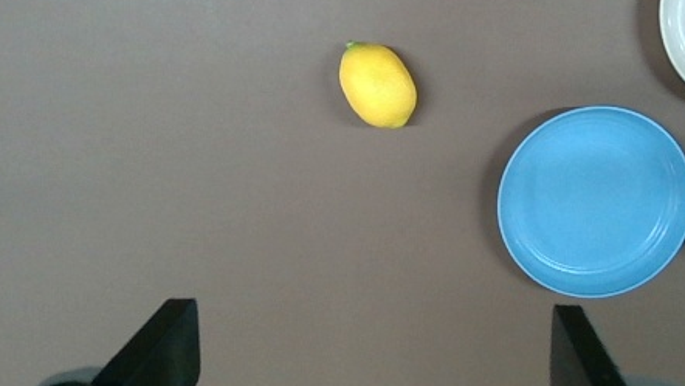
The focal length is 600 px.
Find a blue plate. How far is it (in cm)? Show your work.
Position in the image: (597, 189)
Edges: (595, 107), (595, 296)
Apparent size = 296 - 107 = 189 px
Physical size: about 19.8 cm
Depth = focal length * physical size / apparent size = 600 * 19.8 / 189 = 62.9 cm
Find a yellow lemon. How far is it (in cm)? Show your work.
Position in the image: (375, 81)
Edges: (378, 45), (378, 126)
Apparent size = 126 - 45 = 81 px
Physical size: about 7.5 cm
Depth = focal length * physical size / apparent size = 600 * 7.5 / 81 = 55.6 cm
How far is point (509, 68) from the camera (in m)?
0.61
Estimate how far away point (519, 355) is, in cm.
65.0
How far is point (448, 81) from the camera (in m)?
0.61
